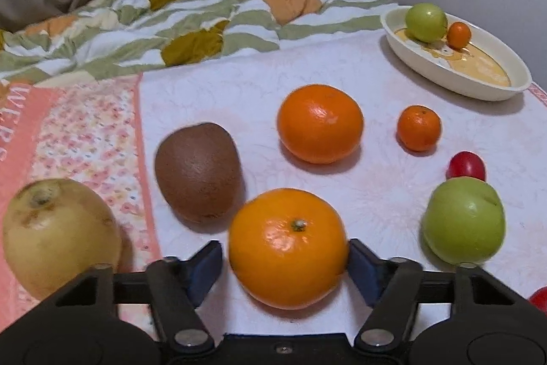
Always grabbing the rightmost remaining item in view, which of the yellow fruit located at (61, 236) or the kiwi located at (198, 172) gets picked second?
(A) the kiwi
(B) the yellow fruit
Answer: B
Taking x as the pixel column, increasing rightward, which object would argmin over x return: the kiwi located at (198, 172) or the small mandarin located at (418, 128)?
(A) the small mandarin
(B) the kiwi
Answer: B
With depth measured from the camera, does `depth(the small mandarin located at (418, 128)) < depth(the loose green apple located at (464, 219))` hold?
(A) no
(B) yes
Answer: A
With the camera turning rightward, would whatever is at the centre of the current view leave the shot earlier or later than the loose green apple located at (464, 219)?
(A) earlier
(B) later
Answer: A
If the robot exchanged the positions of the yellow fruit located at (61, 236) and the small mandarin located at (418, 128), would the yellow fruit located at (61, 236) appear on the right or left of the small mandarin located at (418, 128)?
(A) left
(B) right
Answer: B
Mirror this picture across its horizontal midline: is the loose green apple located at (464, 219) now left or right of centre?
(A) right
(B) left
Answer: A
